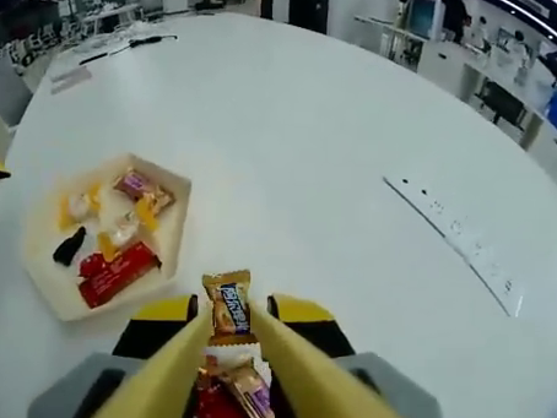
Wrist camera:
Tell me the distance from the viewpoint to the point at <271, 200>. No need to be exact. Spell it out.
=> thirty centimetres
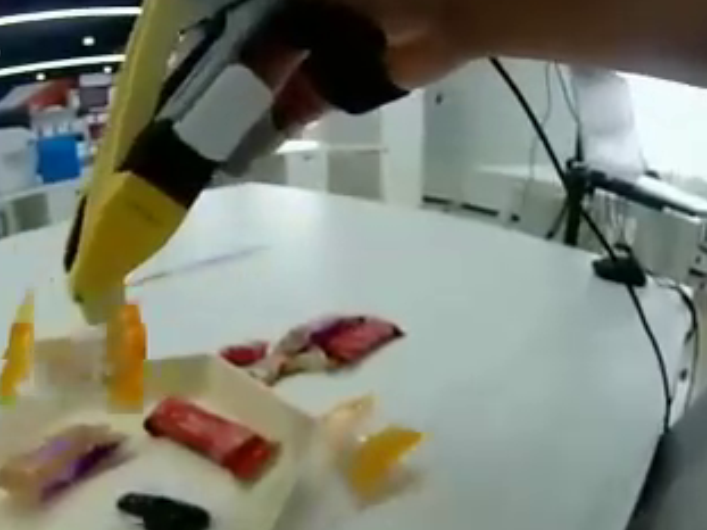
Tell me the distance from the viewpoint to the point at <517, 319>. No need to be exact. Spell it out.
=> fifty centimetres
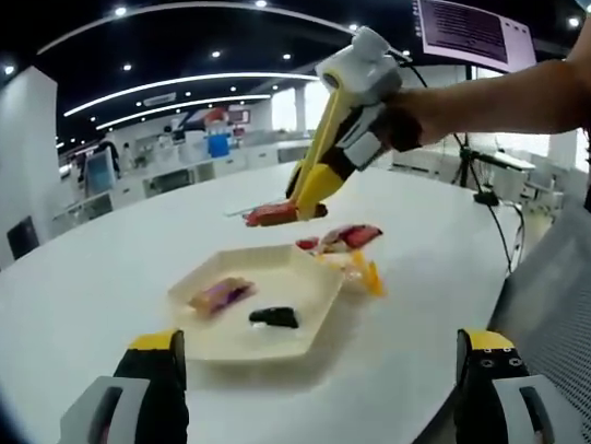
Tell me the distance from the viewpoint to the point at <347, 226>. No need to be exact. Spell it out.
=> forty-three centimetres
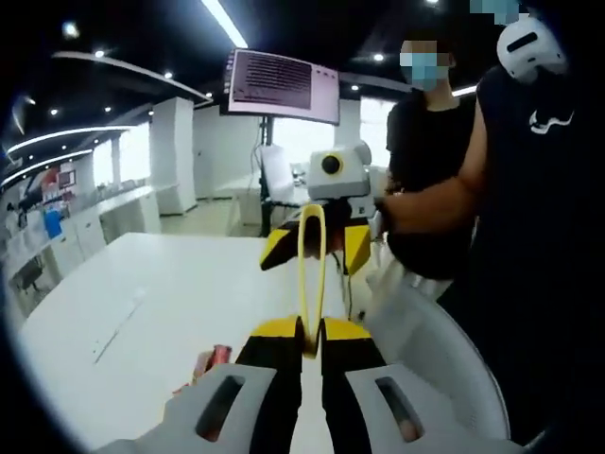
Tell me the distance from the viewpoint to the point at <183, 246>. No need to be exact. Spell it out.
=> seventy-five centimetres
